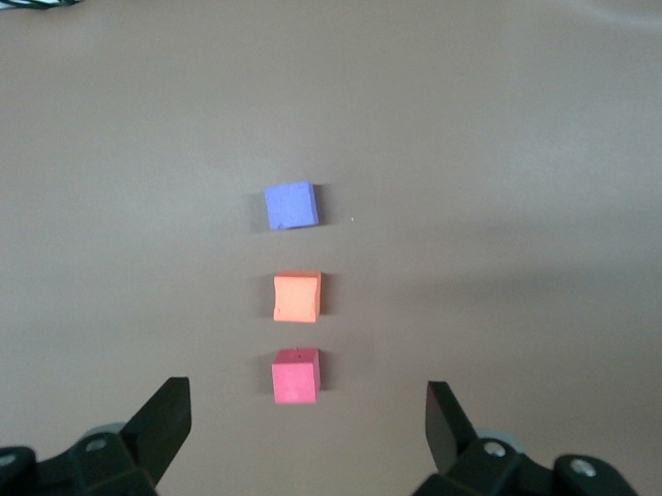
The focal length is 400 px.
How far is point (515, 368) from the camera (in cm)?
60.6
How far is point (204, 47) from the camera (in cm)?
58.4
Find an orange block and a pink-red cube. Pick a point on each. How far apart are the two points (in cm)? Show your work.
Orange block: pixel (297, 298), depth ≈ 56.4 cm
Pink-red cube: pixel (295, 375), depth ≈ 56.8 cm
Gap across the image ≈ 11.1 cm
Depth gap = 56.8 - 56.4 = 0.4 cm
Distance = sqrt(gap across the image^2 + depth gap^2) = sqrt(11.1^2 + 0.4^2) = 11.1 cm
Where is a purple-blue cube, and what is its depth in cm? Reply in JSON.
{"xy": [291, 205], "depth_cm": 54.1}
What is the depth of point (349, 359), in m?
0.621
